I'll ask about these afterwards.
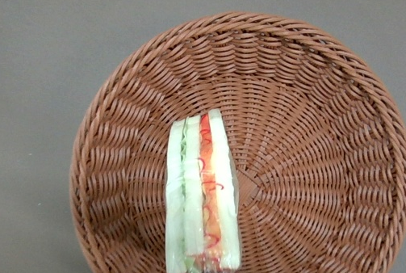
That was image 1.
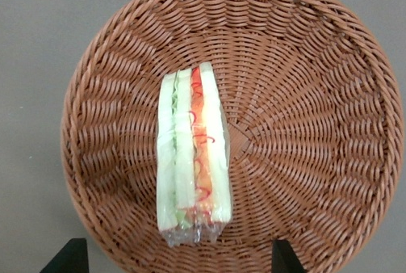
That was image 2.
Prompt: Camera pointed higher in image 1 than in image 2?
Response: yes

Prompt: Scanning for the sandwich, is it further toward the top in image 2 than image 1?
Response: yes

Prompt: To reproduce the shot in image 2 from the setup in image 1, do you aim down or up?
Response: down

